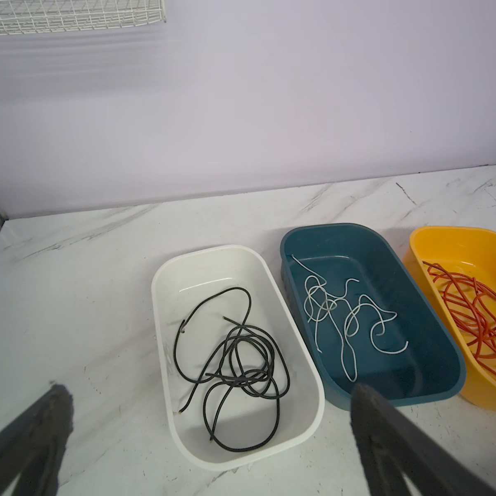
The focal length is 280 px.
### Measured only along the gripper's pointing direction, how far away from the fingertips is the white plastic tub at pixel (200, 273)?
approx. 306 millimeters

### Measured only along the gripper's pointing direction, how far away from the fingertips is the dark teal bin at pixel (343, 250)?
approx. 351 millimeters

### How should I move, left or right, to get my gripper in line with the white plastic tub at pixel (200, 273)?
left

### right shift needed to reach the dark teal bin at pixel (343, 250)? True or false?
true

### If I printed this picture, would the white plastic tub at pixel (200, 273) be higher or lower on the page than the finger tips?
higher

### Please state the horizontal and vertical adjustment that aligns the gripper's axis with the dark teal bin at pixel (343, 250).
223 millimeters right, then 132 millimeters down

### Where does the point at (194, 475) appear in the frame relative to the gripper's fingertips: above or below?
below

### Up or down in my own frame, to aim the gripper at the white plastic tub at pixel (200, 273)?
down

